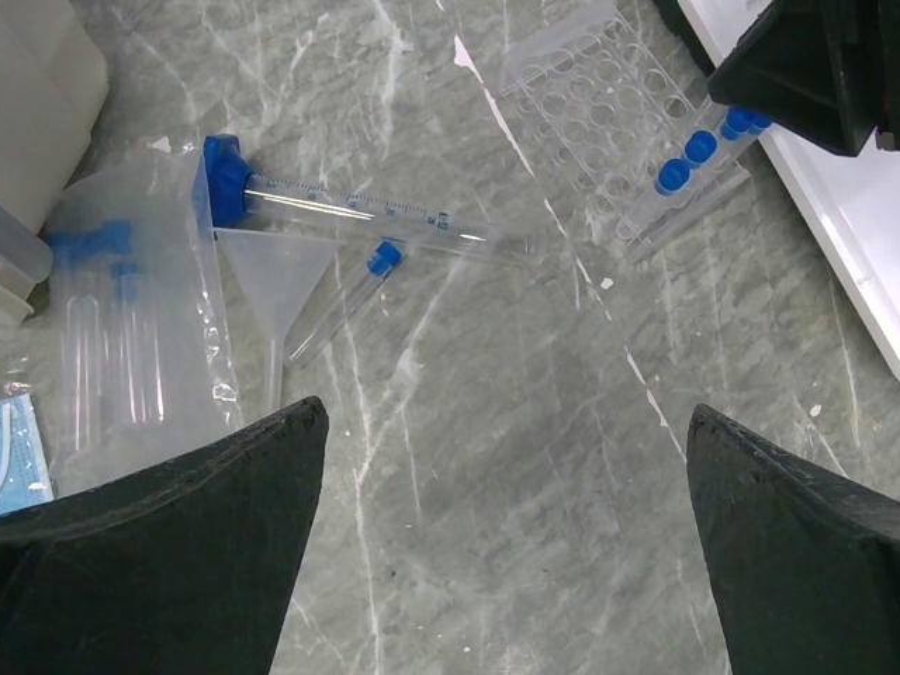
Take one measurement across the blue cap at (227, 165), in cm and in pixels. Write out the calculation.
Actual span ~ 4.3 cm
Opposite edges: (224, 134), (235, 223)
Span in the image = sqrt((235 - 224)**2 + (223 - 134)**2) = 90 px
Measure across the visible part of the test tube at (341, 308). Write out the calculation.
Actual span ~ 8.5 cm
Opposite edges: (289, 366), (397, 248)
Span in the image = sqrt((397 - 289)**2 + (366 - 248)**2) = 160 px
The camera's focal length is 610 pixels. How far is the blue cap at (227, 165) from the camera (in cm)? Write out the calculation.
Distance = focal length * actual span / span in the image = 610 * 4.3 / 90 = 29.1 cm
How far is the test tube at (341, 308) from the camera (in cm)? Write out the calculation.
Distance = focal length * actual span / span in the image = 610 * 8.5 / 160 = 32.4 cm
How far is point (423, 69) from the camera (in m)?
0.359
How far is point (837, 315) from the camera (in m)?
0.364
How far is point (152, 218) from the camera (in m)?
0.296
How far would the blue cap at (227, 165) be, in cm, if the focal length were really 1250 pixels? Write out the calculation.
Distance = focal length * actual span / span in the image = 1250 * 4.3 / 90 = 59.7 cm
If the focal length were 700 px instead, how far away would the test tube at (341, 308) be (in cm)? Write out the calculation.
Distance = focal length * actual span / span in the image = 700 * 8.5 / 160 = 37.2 cm
